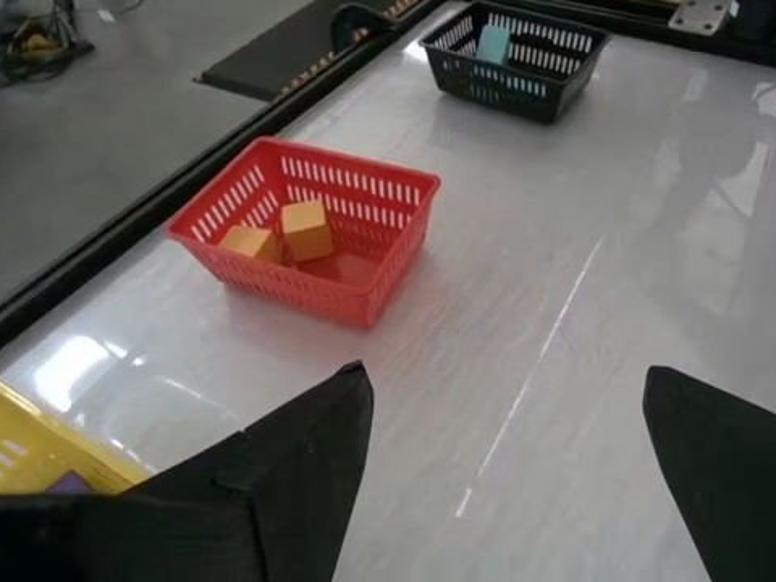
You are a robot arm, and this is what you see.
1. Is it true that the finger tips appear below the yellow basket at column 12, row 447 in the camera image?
no
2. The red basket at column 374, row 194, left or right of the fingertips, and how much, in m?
0.076 to the left
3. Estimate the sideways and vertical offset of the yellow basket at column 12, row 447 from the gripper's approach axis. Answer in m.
0.251 to the left and 0.115 down
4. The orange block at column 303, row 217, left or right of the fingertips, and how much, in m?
0.126 to the left
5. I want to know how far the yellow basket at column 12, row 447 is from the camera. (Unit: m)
0.276
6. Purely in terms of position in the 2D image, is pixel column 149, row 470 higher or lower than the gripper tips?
lower
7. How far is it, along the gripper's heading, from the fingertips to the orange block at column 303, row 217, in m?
0.272
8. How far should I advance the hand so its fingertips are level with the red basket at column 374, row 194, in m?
0.284
